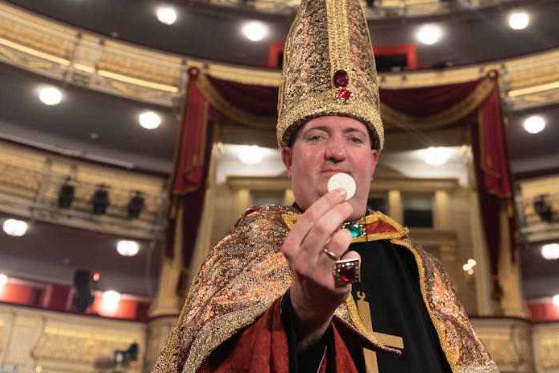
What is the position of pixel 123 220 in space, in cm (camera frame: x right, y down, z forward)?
(-306, 67, 1319)

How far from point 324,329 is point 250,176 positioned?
12453mm

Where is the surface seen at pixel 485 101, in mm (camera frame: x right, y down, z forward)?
(4279, -1774, 12702)

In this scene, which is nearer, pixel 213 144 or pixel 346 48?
pixel 346 48

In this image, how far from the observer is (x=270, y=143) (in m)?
13.5

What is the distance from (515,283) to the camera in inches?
450

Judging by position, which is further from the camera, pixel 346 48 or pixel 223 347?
pixel 346 48

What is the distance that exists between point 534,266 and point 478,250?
2.06 meters

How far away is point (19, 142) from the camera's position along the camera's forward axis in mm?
13255

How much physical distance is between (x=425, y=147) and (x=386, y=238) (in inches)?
468

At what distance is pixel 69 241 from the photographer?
13.6m

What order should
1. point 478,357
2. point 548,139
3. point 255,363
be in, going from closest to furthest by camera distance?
point 255,363
point 478,357
point 548,139

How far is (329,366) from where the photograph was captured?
1.32 meters

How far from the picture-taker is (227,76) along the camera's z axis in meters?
15.0

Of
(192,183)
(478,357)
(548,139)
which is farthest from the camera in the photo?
(548,139)

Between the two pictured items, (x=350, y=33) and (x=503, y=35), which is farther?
(x=503, y=35)

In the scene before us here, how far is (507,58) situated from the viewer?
14.4 metres

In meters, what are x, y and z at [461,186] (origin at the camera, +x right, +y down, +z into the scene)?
(4.00, 0.00, 13.54)

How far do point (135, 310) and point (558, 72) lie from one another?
435 inches

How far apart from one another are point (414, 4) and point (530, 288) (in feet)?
25.6

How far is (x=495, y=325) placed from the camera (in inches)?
418

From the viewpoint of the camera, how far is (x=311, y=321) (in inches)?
47.4

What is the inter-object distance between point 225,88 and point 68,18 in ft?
18.7
